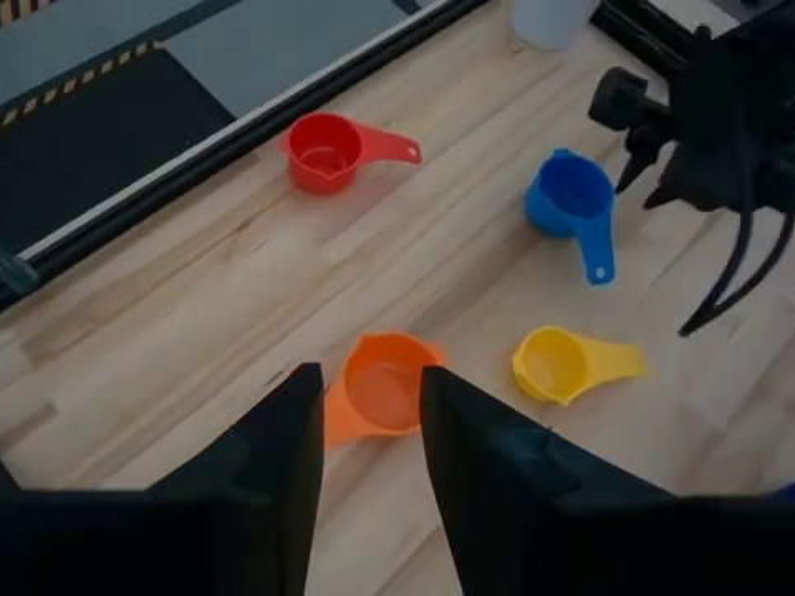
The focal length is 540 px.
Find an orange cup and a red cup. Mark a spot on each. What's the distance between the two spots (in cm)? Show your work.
Orange cup: at (375, 389), depth ≈ 47.3 cm
Red cup: at (332, 143), depth ≈ 55.8 cm
Difference in the image plane ≈ 24.6 cm
Depth difference = 55.8 - 47.3 = 8.5 cm
Total distance = sqrt(difference in the image plane^2 + depth difference^2) = sqrt(24.6^2 + 8.5^2) = 26.0 cm
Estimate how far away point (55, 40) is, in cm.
163.2
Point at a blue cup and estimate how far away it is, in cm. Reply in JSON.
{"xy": [570, 196], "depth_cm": 57.3}
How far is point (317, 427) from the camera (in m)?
0.085
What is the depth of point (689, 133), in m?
0.378
